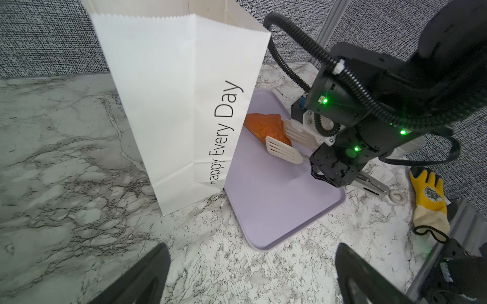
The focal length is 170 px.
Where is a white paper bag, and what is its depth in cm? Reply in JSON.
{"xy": [185, 51], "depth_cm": 11.3}
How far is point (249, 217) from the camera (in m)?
0.321
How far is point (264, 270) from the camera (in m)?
0.283
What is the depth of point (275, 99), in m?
0.538
